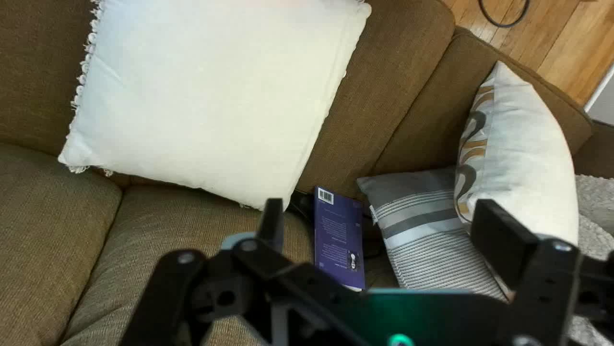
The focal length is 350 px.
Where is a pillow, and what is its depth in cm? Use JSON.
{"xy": [211, 96], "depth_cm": 61.9}
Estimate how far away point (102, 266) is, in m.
0.64
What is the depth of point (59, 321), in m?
0.56
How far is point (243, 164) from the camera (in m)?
0.69
